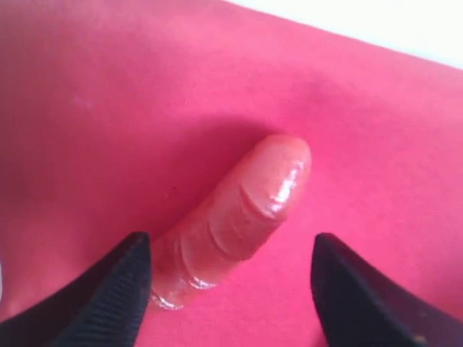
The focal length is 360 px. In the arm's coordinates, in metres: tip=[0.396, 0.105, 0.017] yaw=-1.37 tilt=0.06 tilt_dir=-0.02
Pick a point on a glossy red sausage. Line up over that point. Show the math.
Glossy red sausage: at (246, 210)
Spot straight below the gripper: (234, 254)
Gap right in the image ≈ 0.003 m
Gap up in the image ≈ 0.017 m
Image right, in the arm's axes = (cos(yaw), sin(yaw)) = (cos(-1.37), sin(-1.37)) = (0.199, -0.980)
Image up, in the arm's axes = (-sin(yaw), cos(yaw)) = (0.980, 0.199)
Move = gap right · image right + gap up · image up = 0.003 · (0.199, -0.980) + 0.017 · (0.980, 0.199) = (0.017, 0.000) m
Target = tip + move = (0.396, 0.105) + (0.017, 0.000) = (0.413, 0.105) m
Length of the move = √(0.017² + 0.000²) = 0.017 m
Lined up already (within 0.02 m)? 0.017 < 0.02, so yes
